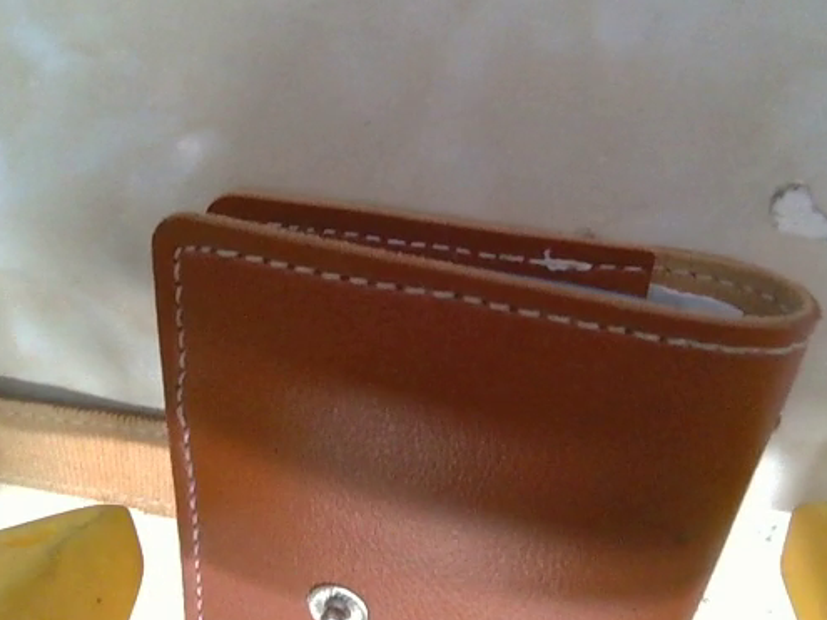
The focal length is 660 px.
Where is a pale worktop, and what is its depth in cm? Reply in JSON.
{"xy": [458, 30], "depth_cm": 7.5}
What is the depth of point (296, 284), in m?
0.072
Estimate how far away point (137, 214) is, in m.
0.091
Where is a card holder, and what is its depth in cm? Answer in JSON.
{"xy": [475, 431], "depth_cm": 7.5}
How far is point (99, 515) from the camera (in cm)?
8.5
